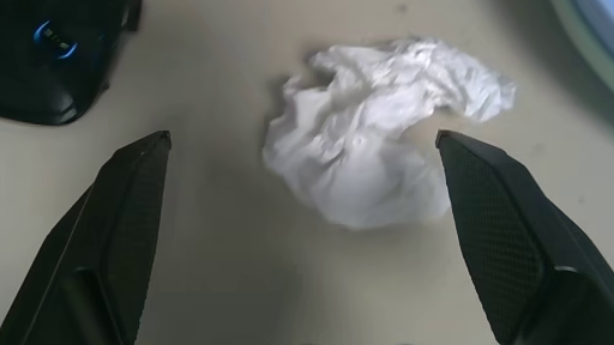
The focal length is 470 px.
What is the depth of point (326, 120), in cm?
14.7
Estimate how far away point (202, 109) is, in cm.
16.8
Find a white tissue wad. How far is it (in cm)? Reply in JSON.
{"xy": [373, 138], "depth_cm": 14.7}
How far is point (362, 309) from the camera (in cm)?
14.2
